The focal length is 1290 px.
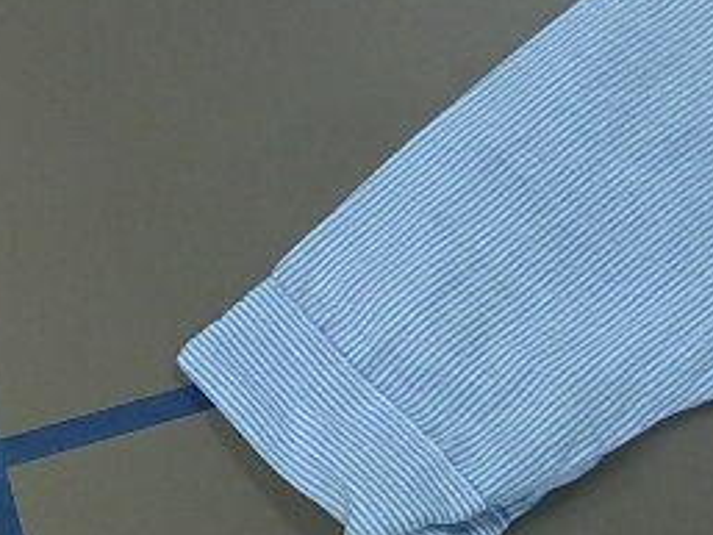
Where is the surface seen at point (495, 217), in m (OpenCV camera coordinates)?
(0.047, -0.016, 0.458)

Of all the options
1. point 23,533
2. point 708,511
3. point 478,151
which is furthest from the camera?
point 478,151

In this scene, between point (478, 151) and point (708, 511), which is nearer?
point (708, 511)

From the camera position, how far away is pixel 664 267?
0.455 meters

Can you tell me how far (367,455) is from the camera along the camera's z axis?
0.415 meters

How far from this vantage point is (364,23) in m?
0.478

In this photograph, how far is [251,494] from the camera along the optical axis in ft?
1.375

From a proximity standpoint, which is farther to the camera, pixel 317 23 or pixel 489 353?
pixel 317 23

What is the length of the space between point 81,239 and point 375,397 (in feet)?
0.375

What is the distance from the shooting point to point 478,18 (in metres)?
0.483

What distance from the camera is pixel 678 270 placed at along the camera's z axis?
17.92 inches

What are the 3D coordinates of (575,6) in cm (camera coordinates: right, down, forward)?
(7.6, -9.1, 48.7)

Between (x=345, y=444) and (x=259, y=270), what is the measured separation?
69mm

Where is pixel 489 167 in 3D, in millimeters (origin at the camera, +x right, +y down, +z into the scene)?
(45, -34, 461)

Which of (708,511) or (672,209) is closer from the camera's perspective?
(708,511)

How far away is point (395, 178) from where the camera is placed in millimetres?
459

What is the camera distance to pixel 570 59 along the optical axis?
1.560ft

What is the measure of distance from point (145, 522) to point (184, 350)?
5.9cm

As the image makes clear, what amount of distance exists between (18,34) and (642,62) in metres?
0.220

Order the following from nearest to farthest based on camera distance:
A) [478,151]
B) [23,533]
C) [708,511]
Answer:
[23,533] < [708,511] < [478,151]

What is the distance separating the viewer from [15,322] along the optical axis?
428 mm

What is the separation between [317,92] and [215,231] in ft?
0.207

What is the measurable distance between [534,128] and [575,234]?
0.130ft
